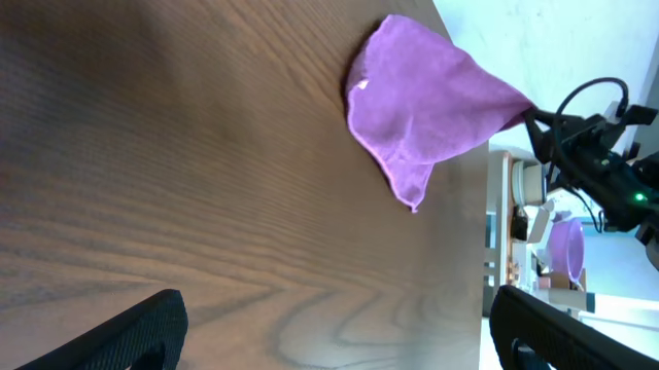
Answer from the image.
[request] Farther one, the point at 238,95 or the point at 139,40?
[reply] the point at 238,95
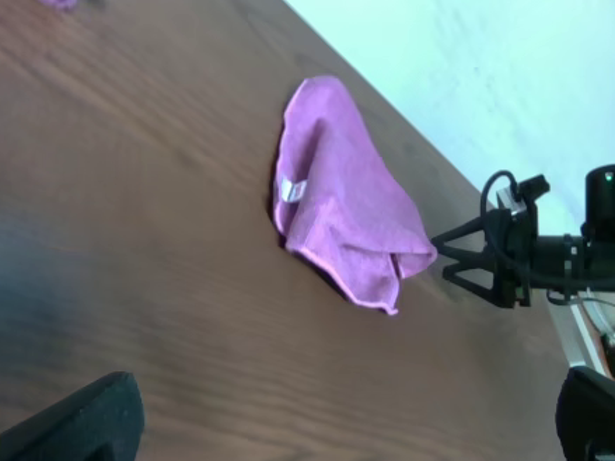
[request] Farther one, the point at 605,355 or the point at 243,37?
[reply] the point at 605,355
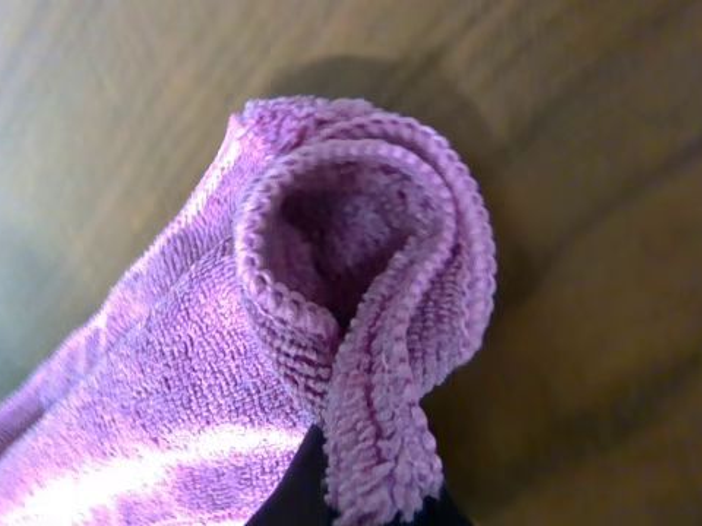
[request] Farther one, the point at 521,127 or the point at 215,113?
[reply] the point at 215,113
